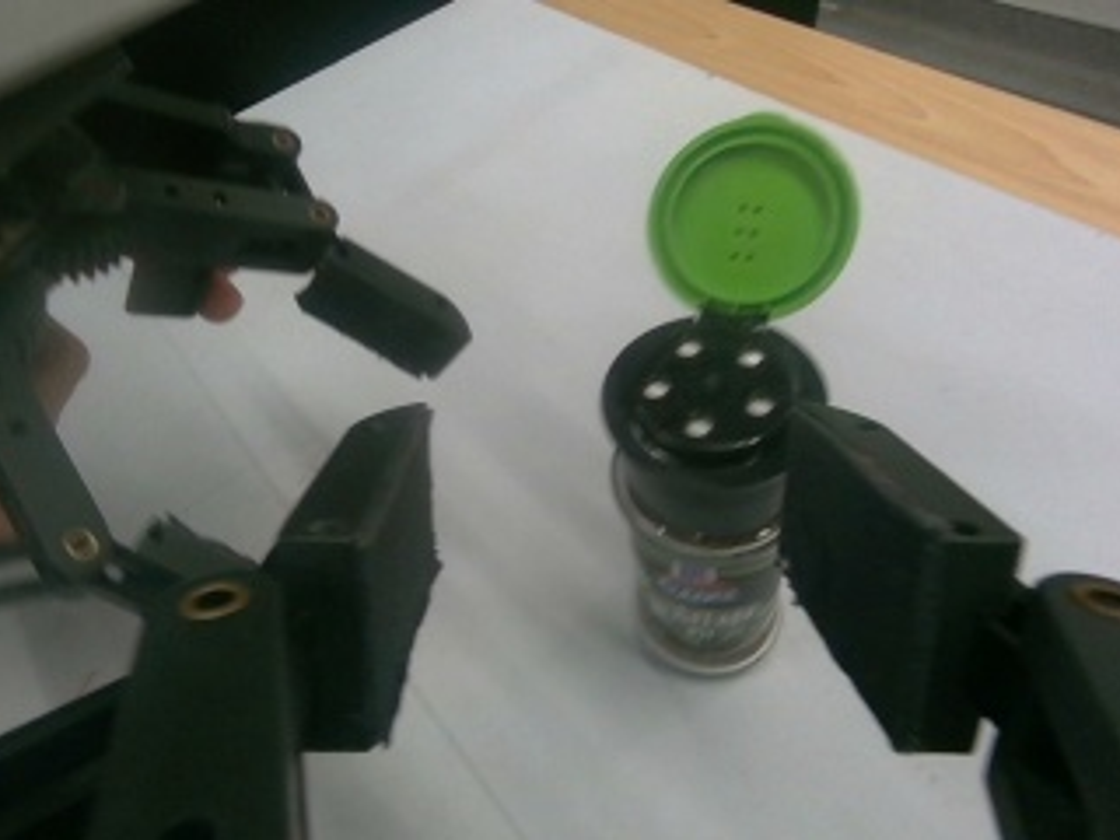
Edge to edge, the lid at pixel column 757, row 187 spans 4.0 centimetres.
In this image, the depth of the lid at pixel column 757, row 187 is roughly 15.3 centimetres.
